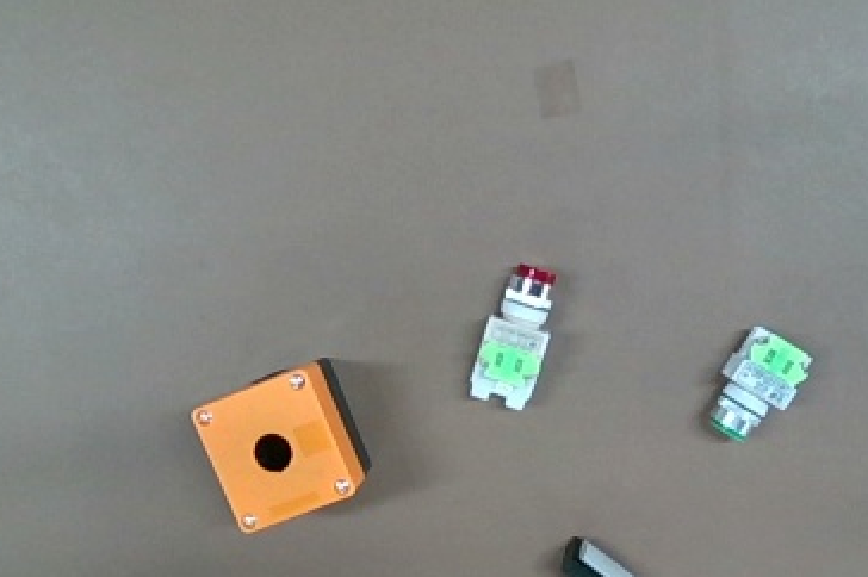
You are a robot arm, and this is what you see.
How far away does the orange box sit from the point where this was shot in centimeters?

52.1 cm

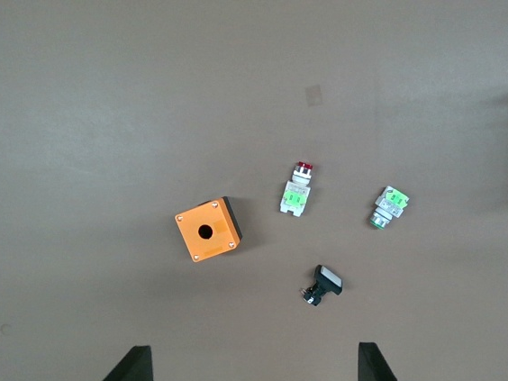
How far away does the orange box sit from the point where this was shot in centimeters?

52.2 cm

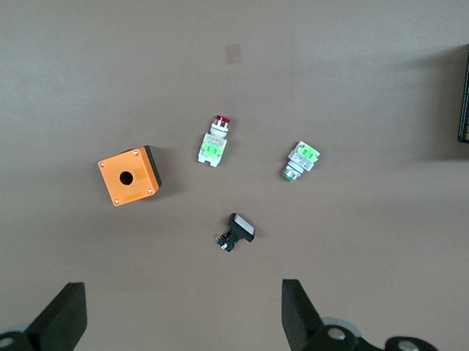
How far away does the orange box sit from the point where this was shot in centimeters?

52.5 cm

